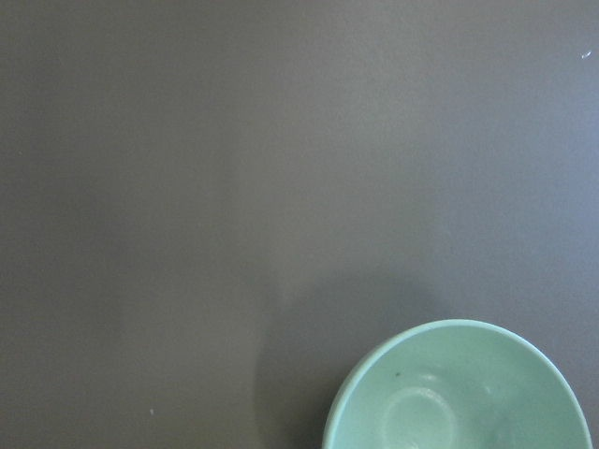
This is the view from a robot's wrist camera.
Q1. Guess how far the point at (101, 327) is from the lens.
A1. Approx. 23.0 cm.

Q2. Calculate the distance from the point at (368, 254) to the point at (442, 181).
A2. Approx. 7.0 cm.

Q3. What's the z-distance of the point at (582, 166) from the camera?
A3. Approx. 30.1 cm.

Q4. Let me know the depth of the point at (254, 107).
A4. Approx. 26.6 cm.

